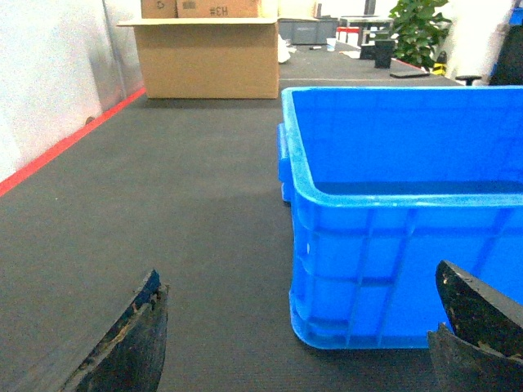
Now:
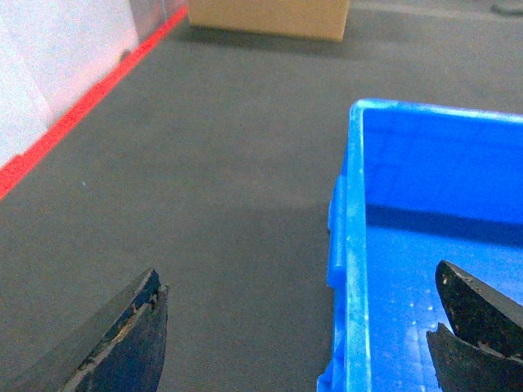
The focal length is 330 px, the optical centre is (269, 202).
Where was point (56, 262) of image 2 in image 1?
[32, 251]
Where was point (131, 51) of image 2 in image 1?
[95, 117]
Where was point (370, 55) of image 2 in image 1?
hidden
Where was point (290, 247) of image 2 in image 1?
[252, 217]
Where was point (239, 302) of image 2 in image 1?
[212, 255]
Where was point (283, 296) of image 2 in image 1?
[250, 246]
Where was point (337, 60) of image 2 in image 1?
[275, 109]
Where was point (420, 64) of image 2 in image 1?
hidden
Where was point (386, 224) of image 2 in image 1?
[329, 191]
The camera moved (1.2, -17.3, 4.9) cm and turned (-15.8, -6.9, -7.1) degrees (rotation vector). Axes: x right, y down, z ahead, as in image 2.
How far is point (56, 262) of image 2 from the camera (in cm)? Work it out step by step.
In image 1: (32, 251)
Lens distortion: small
Corrected for the turn = (32, 251) rotated by (15.8, 6.9, 7.1) degrees = (88, 134)
Disparity in y = 134 − 262 = -128 px
Pixels from centre = 134 − 202 = -68 px
Depth = (focal length × move down − pixels from centre × move ahead) ÷ disparity = (330 × (-17.3) − (-68) × 4.9) ÷ (-128) = (-5709 − (-333.2)) ÷ (-128) = -5375.8 ÷ (-128) = 42.0 cm
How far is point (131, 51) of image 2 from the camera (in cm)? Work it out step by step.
In image 1: (95, 117)
Lens distortion: small
Corrected for the turn = (95, 117) rotated by (15.8, 6.9, 7.1) degrees = (143, -3)
Disparity in y = -3 − 51 = -54 px
Pixels from centre = -3 − 202 = -205 px
Depth = (focal length × move down − pixels from centre × move ahead) ÷ disparity = (330 × (-17.3) − (-205) × 4.9) ÷ (-54) = (-5709 − (-1004.5)) ÷ (-54) = -4704.5 ÷ (-54) = 87.1 cm
